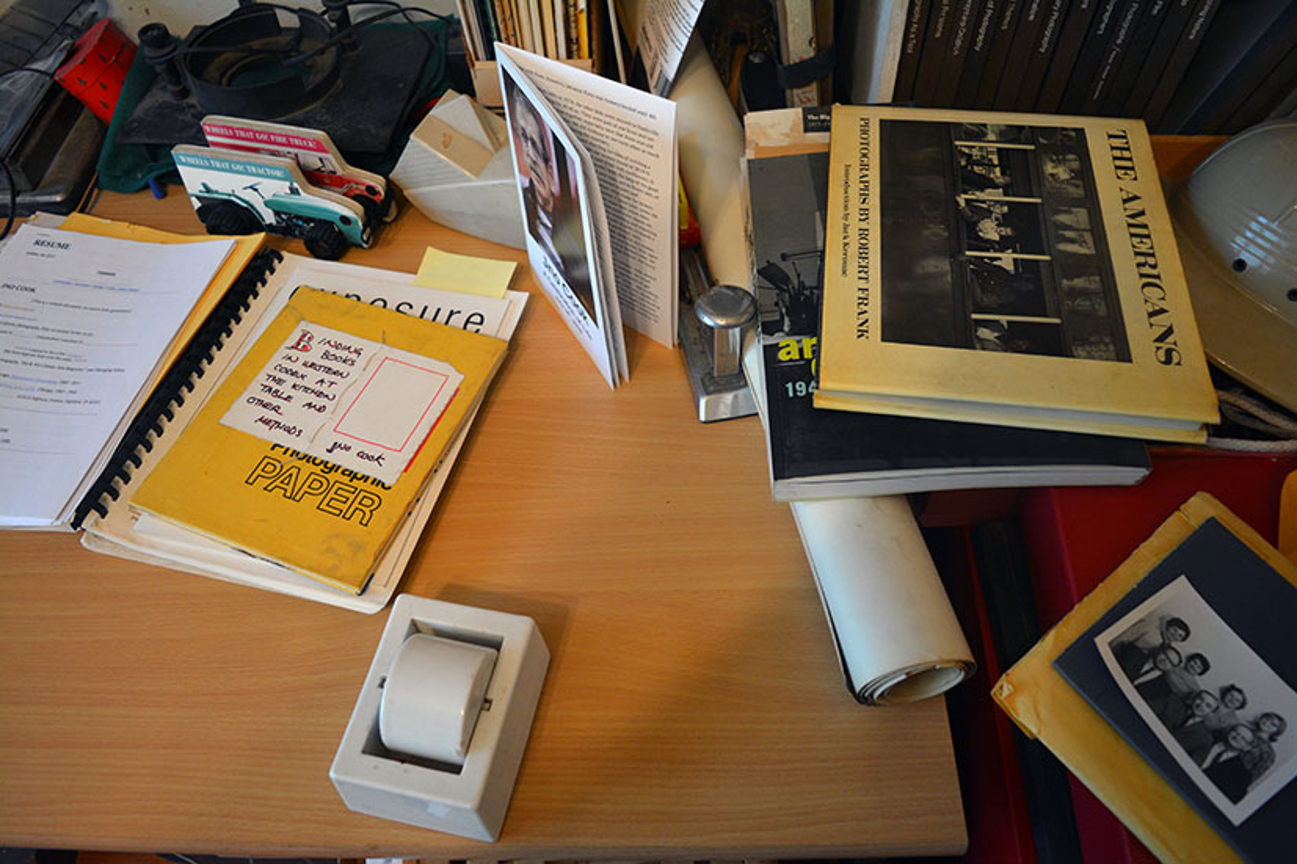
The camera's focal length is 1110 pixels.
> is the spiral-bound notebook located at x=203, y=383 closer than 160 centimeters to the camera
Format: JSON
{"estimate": true}
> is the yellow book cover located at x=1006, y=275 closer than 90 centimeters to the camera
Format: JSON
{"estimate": true}
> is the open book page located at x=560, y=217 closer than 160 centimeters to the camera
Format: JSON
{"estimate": true}
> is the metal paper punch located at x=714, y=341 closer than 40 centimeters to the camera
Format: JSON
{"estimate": false}
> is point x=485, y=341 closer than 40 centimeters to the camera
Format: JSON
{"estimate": false}
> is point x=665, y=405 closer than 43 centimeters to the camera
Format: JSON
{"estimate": false}
